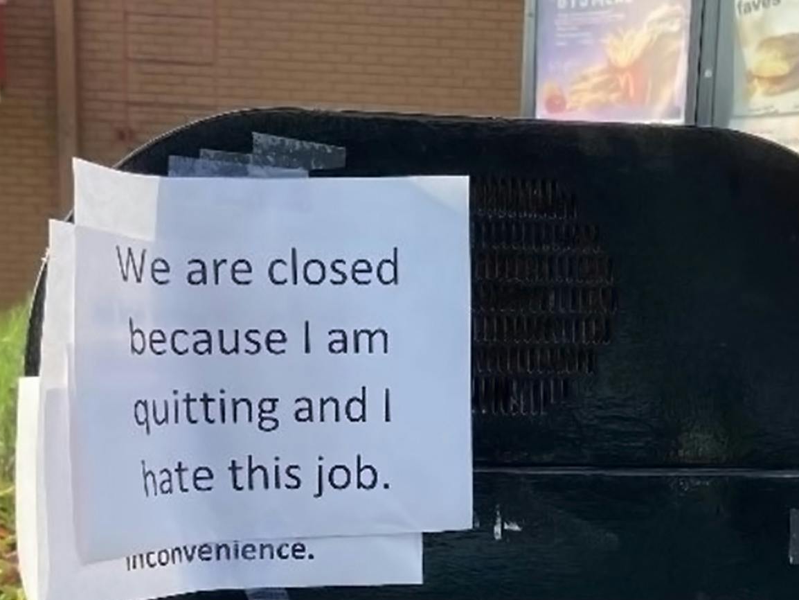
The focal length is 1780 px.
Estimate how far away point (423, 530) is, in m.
1.058
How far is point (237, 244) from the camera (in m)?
1.031
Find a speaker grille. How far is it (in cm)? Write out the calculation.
Location: (532, 294)
Endpoints: (532, 180), (534, 413)
Size in pixels = √((534 - 532)² + (413 - 180)²) = 233 px
Actual size ≈ 14.0 cm
Distance = focal length × actual size / size in pixels = 1780 × 14.0 / 233 = 107.0 cm
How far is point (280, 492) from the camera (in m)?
1.052
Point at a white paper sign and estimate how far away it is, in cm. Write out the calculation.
Location: (160, 565)
Endpoints: (19, 432), (418, 582)
Size in pixels = √((418 - 19)² + (582 - 432)²) = 426 px
Actual size ≈ 24.8 cm
Distance = focal length × actual size / size in pixels = 1780 × 24.8 / 426 = 103.6 cm
